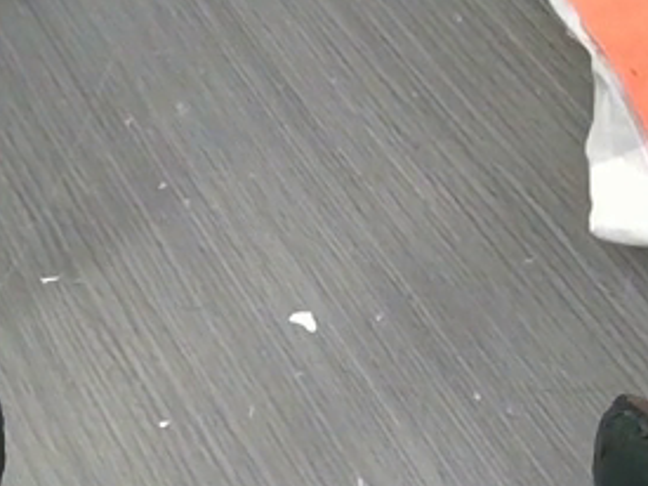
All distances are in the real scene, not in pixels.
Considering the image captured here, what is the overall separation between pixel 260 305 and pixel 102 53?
13.8 cm

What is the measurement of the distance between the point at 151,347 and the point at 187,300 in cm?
2.2

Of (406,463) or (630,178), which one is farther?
(406,463)

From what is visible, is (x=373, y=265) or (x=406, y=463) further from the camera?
(x=373, y=265)

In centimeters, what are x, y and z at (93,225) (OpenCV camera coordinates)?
(-9.1, -0.7, 40.3)

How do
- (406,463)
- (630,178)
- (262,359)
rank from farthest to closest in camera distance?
(262,359)
(406,463)
(630,178)

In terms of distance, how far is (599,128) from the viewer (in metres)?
0.304

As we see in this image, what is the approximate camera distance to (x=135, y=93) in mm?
421

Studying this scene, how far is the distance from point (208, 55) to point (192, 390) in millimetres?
140

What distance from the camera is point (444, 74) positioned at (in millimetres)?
390

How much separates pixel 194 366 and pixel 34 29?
176 millimetres

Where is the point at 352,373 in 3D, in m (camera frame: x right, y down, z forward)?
(0.010, 0.046, 0.356)

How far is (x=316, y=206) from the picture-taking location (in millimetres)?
383

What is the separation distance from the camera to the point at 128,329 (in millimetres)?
383

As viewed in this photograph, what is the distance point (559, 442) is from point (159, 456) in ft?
0.459

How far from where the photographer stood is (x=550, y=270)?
1.157ft

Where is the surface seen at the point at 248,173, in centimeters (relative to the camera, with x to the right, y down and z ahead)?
(-2.9, -2.6, 39.5)

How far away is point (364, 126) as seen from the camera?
1.281 ft

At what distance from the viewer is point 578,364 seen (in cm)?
33.8

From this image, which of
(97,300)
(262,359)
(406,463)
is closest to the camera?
(406,463)

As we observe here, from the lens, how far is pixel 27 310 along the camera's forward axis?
1.302 ft

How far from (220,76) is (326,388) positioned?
138mm

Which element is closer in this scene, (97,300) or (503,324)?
(503,324)
